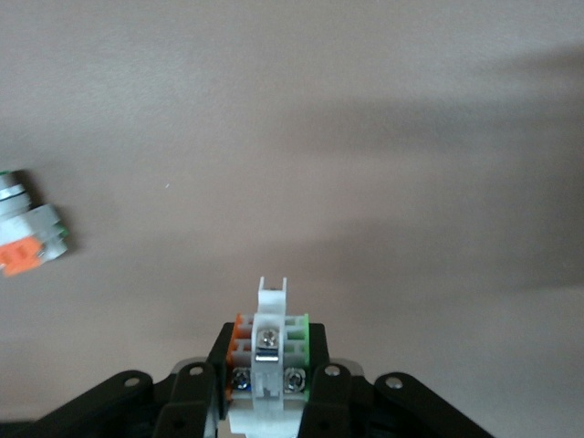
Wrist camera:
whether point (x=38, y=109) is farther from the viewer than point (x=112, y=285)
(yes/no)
no
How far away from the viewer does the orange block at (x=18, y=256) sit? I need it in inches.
around 8.9 inches
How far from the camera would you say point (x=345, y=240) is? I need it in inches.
around 10.1 inches
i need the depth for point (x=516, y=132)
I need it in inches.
around 9.4 inches
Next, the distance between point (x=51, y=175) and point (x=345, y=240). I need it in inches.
around 8.1 inches
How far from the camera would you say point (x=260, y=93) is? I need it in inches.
around 8.8 inches
